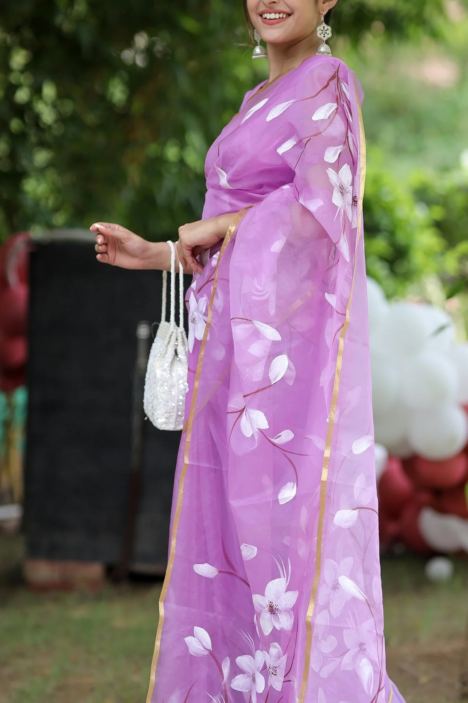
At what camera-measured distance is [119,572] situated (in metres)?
9.79

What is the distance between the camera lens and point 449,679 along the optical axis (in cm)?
717

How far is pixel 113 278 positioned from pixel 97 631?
1795mm

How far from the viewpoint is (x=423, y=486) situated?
997 centimetres

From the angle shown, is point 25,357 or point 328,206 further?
point 25,357

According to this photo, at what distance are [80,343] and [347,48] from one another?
20.4 ft

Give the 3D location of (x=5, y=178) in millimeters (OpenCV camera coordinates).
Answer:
(-1128, -854, 12125)

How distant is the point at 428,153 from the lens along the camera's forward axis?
3212 centimetres

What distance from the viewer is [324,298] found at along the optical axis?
4669 millimetres

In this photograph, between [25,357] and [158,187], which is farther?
[158,187]

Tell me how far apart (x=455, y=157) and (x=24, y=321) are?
21493 mm

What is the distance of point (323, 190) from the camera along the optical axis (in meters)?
4.52

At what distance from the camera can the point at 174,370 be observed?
15.8 ft

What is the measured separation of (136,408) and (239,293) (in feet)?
16.8

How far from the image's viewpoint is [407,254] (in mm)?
13567

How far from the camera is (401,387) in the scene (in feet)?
31.0

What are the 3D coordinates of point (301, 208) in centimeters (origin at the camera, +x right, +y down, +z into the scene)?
(13, -27, 458)

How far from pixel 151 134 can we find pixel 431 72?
23859 mm

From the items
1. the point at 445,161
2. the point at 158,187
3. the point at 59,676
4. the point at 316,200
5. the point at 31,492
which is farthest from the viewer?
the point at 445,161

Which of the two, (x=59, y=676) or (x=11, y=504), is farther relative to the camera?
(x=11, y=504)

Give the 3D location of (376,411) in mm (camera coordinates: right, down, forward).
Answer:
(561, 235, 9645)

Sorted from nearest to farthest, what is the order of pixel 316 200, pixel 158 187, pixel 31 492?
pixel 316 200
pixel 31 492
pixel 158 187

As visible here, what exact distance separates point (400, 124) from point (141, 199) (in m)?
20.5
